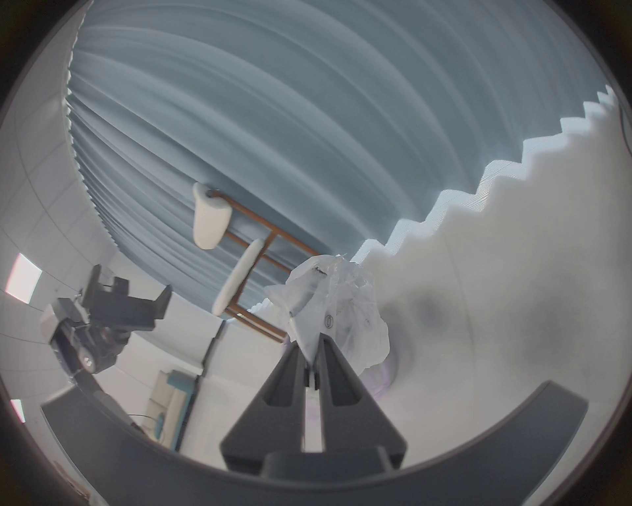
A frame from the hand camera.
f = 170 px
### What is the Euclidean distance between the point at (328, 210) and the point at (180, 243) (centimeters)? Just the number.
115.6

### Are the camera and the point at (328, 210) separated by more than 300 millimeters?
yes

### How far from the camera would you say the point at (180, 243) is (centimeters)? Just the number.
109.7

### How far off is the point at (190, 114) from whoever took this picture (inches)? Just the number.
18.2

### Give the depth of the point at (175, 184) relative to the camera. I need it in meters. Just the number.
0.726

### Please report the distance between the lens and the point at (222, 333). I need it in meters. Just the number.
2.896

